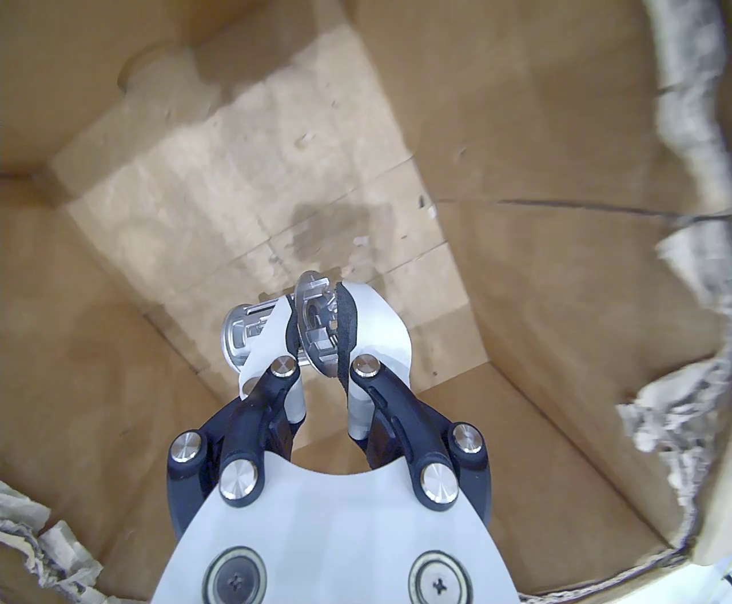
Between the spot at pixel column 123, row 31 and the spot at pixel column 264, row 250, how far is it? In metres, please. Round it. Digits only.
0.13

Is it the spot at pixel column 201, row 262 or the spot at pixel column 142, row 22 that's farther from the camera?
spot at pixel column 201, row 262

Quick check: how far is the spot at pixel column 142, row 22 from the spot at pixel column 397, row 269? In metres, please. Round it. Digits only.
0.19

What's the straight distance from the spot at pixel column 201, row 262 over to the spot at pixel column 225, row 205? In metres, please. Round it. Digits only.
0.04

For this image, determine the depth of the spot at pixel column 264, row 250. In metres, please. Round it. Digits only.
0.19

What depth does the camera see the spot at pixel column 123, row 31 at? In metres, please. Round it. Digits only.
0.11

Can you tell me which is farther away, the spot at pixel column 225, row 205 or the spot at pixel column 462, row 290?
spot at pixel column 462, row 290

